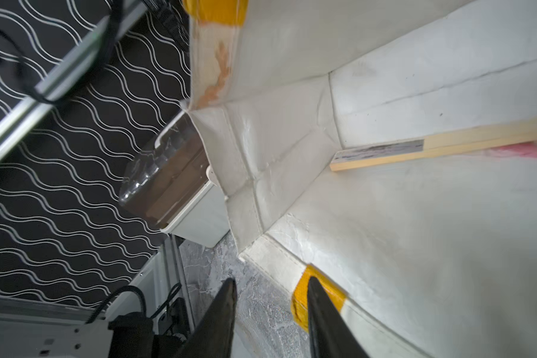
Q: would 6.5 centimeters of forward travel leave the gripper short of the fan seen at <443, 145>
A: Yes
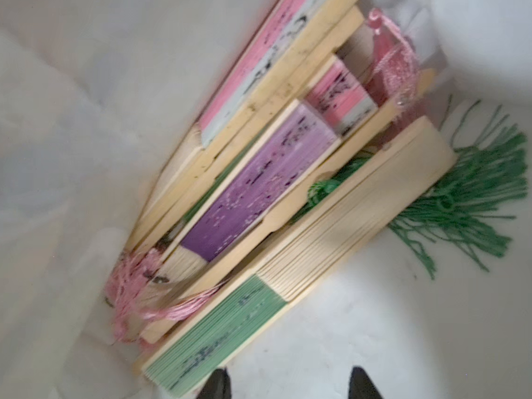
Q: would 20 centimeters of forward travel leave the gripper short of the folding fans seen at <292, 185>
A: No
